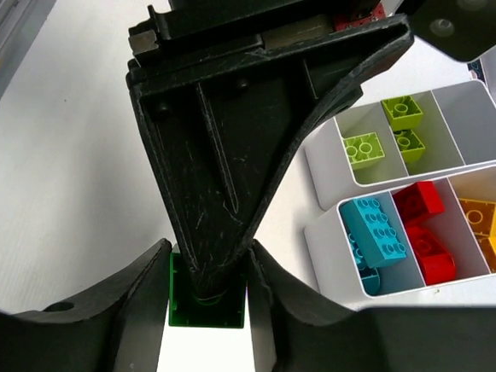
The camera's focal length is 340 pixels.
### quick check: the green lego at pixel (364, 148) left or right of the tool tip
right

### Along the gripper's forward direction, how far do the fingertips have left to the small green brick at pixel (404, 113)?
about 219 mm

### How far apart sideways are the gripper tips and the small green brick at pixel (404, 113), and in what direction?
196 mm right

### How far is it, along the gripper's heading, from the fingertips to the green lego at pixel (364, 148)?
about 206 mm

